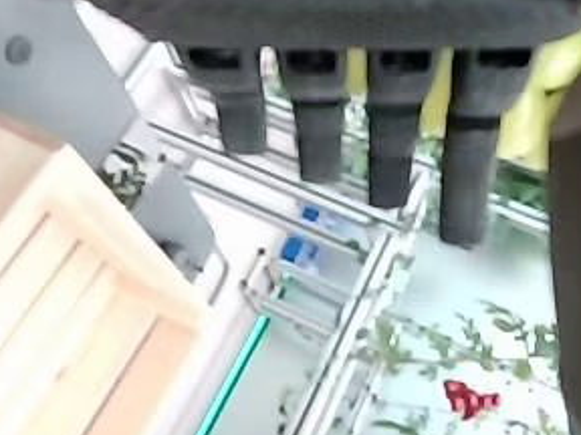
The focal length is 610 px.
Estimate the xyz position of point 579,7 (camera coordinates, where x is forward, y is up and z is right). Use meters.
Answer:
(0.062, 0.022, 0.030)

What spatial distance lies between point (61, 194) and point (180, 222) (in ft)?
1.402

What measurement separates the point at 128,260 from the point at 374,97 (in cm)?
56.4

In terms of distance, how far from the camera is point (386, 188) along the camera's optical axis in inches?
5.63

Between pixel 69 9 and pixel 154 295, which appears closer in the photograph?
pixel 69 9

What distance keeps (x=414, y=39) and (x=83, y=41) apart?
0.545 meters

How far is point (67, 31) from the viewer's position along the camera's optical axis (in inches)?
21.55

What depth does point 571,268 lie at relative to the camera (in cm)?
7.4

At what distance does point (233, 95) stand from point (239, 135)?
1.5 cm

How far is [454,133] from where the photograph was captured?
12.0cm

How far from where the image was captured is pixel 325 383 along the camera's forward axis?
1.058 metres

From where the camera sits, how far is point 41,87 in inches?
21.48

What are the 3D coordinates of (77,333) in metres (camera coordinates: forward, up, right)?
(0.727, -0.134, -0.242)

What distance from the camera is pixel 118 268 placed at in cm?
72.3

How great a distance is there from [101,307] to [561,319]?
2.376 feet

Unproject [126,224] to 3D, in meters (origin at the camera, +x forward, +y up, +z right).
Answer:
(0.507, -0.006, -0.130)

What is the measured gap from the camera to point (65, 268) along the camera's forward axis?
661 millimetres

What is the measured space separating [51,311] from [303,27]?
0.659 metres

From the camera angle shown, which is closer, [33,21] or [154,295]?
[33,21]

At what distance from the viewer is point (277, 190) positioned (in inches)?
51.59
